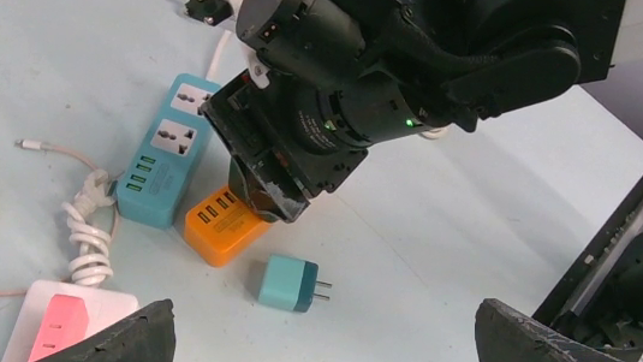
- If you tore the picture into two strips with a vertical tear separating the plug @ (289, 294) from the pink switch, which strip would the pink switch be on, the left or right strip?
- left
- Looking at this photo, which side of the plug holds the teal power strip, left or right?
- left
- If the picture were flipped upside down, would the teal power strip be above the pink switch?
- no
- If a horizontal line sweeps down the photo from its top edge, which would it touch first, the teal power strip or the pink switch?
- the teal power strip
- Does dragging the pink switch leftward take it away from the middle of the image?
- yes
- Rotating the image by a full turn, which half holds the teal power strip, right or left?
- left
